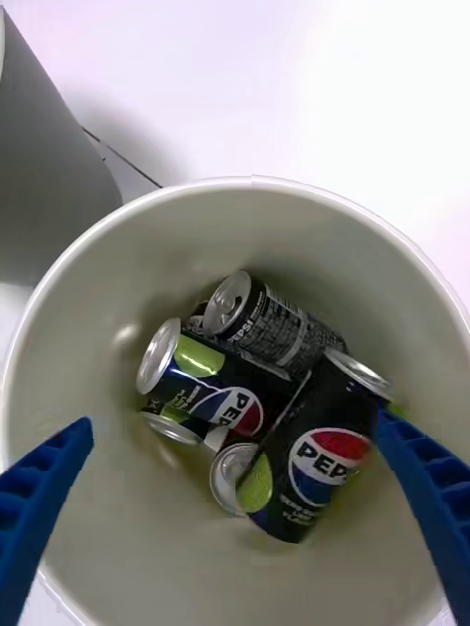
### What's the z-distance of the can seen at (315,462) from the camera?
8.1 in

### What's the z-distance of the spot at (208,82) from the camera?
16.7 in

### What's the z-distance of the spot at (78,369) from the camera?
8.7 in

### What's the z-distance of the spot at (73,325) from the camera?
8.0 in

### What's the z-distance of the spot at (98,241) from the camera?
7.0 in

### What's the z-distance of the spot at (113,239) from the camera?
7.3 in

